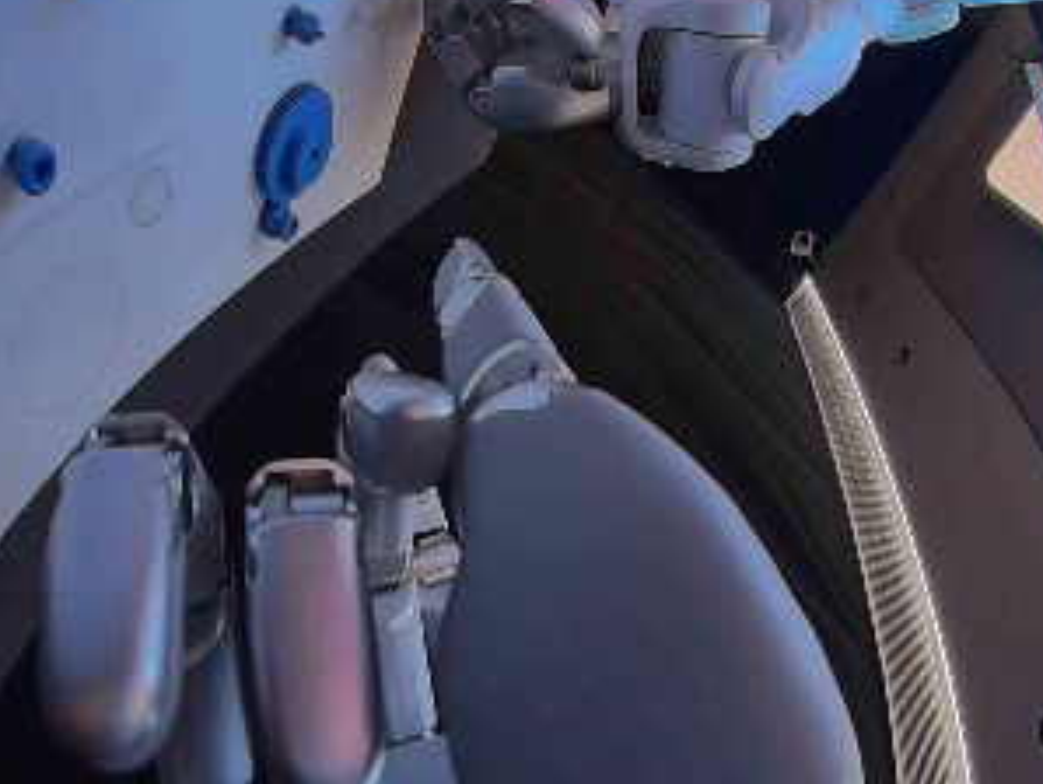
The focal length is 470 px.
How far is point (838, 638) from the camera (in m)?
1.33
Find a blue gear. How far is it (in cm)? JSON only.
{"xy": [299, 145], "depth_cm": 23.1}
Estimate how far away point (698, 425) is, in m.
1.44
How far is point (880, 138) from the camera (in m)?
2.40
